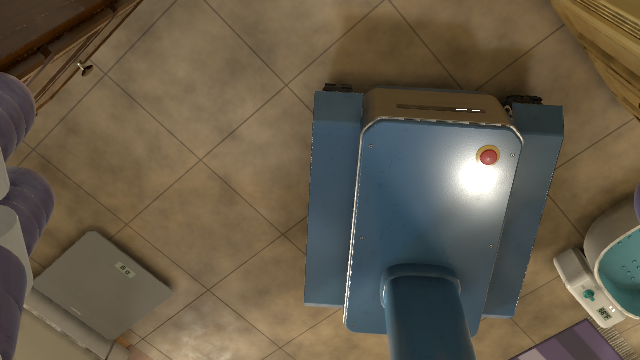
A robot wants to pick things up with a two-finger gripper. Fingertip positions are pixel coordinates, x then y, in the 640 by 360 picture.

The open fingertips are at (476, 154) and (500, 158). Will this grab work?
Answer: Yes

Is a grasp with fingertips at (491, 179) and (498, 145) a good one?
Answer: No

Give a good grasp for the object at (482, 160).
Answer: [[470, 159], [506, 152]]

